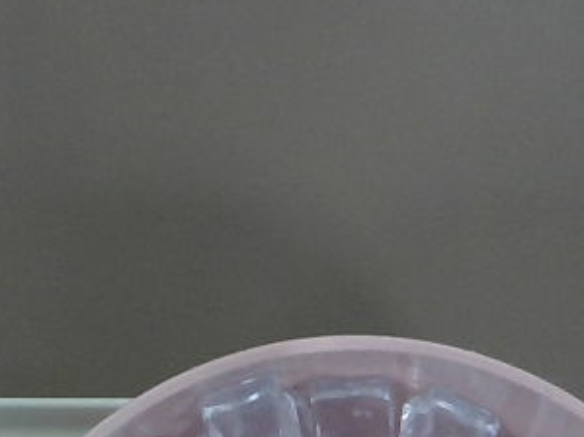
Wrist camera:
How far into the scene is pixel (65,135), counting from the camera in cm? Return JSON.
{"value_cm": 32}
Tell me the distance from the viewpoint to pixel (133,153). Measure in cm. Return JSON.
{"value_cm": 32}
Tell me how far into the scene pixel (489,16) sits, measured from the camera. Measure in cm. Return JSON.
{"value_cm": 33}
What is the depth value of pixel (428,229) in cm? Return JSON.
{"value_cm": 32}
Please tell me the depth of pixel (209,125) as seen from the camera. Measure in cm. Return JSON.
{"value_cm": 32}
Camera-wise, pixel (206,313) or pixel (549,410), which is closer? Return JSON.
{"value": "pixel (549,410)"}
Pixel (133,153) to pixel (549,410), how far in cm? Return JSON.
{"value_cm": 17}
